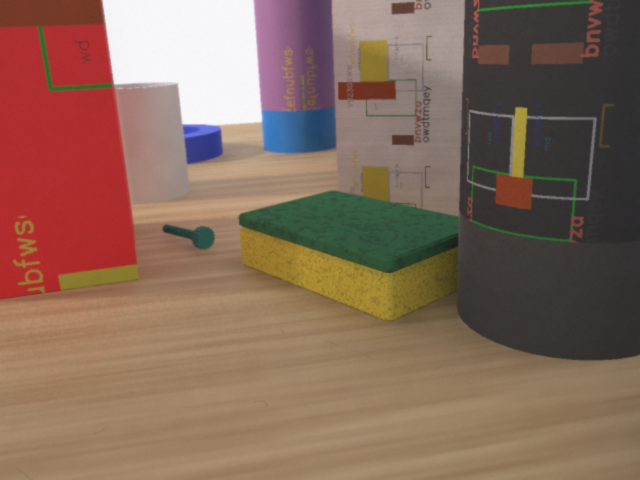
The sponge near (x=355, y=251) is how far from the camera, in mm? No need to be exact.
The sponge near (x=355, y=251) sits about 236 millimeters away.
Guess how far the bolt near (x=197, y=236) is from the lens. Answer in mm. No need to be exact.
Somewhere near 321 millimeters.
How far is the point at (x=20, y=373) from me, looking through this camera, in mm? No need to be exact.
Roughly 209 millimeters.
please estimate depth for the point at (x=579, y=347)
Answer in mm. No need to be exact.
It's roughly 200 millimeters from the lens.
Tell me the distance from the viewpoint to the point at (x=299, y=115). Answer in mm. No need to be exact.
585 millimeters, roughly.
